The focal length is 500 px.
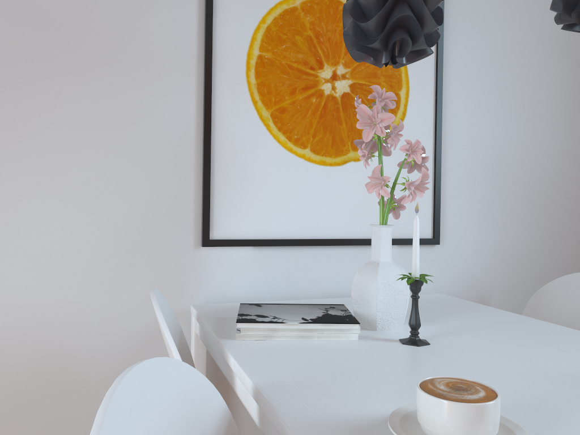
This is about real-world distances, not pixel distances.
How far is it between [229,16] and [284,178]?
1.63 feet

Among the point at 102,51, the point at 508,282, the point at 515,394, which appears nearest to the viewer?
the point at 515,394

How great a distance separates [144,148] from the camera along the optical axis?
1401 mm

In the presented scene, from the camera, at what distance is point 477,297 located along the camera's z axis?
69.0 inches

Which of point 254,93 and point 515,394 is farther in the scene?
point 254,93

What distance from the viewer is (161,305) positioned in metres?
1.11

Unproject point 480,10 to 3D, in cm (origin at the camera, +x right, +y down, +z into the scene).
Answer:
(71, -70, 174)

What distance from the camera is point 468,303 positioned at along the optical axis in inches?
59.1

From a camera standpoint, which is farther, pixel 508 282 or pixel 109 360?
pixel 508 282

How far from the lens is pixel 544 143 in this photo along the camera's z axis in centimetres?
184

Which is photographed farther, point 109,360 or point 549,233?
point 549,233

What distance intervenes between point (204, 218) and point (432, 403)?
967 mm

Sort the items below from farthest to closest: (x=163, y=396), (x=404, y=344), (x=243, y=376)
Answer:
1. (x=404, y=344)
2. (x=243, y=376)
3. (x=163, y=396)

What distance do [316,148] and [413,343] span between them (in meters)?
0.71

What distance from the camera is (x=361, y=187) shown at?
160cm

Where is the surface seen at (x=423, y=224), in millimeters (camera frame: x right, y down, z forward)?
(496, 40, 1670)

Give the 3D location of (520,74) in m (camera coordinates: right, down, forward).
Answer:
(0.88, -0.49, 1.80)

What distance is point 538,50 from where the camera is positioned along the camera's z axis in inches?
71.7

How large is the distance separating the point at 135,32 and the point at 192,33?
16 cm

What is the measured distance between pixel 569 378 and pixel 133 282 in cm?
105

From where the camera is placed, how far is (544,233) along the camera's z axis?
1.84m

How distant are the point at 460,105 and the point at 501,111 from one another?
175mm

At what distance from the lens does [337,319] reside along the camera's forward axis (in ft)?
3.53
